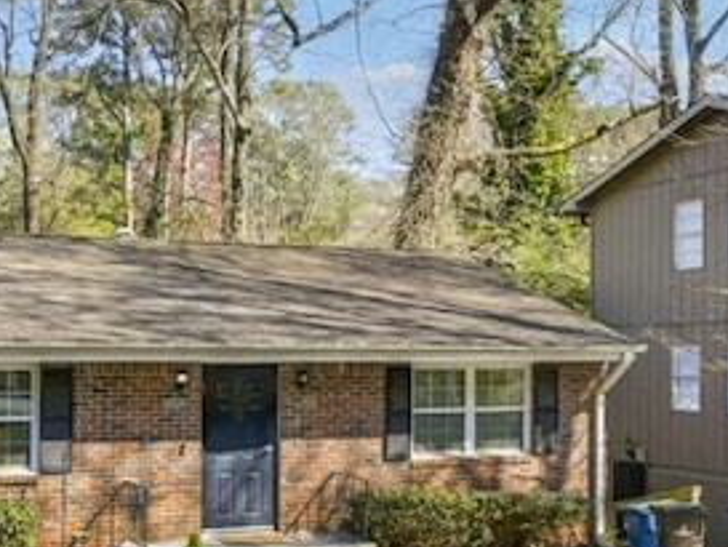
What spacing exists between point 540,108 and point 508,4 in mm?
2528

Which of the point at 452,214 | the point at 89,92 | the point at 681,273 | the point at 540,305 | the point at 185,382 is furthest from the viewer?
the point at 89,92

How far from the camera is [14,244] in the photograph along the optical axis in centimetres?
1632

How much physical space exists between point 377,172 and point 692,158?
2015cm

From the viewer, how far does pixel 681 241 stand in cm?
2101

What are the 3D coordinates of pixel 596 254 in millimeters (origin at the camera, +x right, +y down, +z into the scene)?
(4546, -347, 23437)

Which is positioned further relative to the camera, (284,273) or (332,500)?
(284,273)

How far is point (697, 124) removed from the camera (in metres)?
20.6

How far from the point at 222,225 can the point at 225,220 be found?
129cm

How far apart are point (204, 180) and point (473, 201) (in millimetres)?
10393

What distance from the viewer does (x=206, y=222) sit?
3350 cm

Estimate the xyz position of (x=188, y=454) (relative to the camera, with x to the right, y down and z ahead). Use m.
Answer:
(-2.05, 2.11, 13.55)

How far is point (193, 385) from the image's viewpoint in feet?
44.5

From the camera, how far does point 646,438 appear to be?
21607 millimetres

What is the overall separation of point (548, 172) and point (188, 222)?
1031 cm

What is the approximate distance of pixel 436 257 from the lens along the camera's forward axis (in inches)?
763

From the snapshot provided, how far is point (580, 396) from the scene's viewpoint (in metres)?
15.7

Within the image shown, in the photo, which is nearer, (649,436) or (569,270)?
(649,436)

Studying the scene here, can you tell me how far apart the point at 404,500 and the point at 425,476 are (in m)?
0.97

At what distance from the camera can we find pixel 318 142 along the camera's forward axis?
40218 millimetres

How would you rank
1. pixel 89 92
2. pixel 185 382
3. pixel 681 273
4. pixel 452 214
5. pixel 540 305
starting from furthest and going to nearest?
pixel 89 92 > pixel 452 214 > pixel 681 273 > pixel 540 305 > pixel 185 382

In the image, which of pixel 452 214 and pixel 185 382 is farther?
pixel 452 214

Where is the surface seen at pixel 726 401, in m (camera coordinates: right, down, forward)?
(6.06, 2.15, 19.85)
